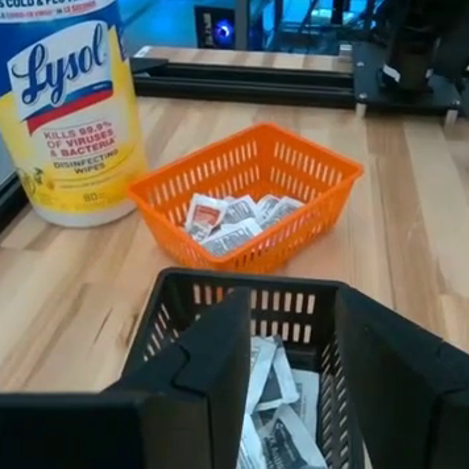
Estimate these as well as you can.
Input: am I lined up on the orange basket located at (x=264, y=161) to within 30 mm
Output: yep
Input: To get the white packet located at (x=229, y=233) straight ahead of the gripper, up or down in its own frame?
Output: For pointing at the white packet located at (x=229, y=233), the required vertical shift in the tool frame is down.
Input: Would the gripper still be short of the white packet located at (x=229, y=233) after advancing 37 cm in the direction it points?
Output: nope
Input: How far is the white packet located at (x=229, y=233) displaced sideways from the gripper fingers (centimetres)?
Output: Best guess: 3.3 cm left.
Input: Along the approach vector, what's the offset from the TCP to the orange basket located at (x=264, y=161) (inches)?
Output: Roughly 12.3 in ahead of the tips.
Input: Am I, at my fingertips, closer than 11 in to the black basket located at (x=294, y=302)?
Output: yep
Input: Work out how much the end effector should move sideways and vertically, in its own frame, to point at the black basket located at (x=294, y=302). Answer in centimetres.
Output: It's 1.2 cm right and 7.1 cm down in the gripper's frame.
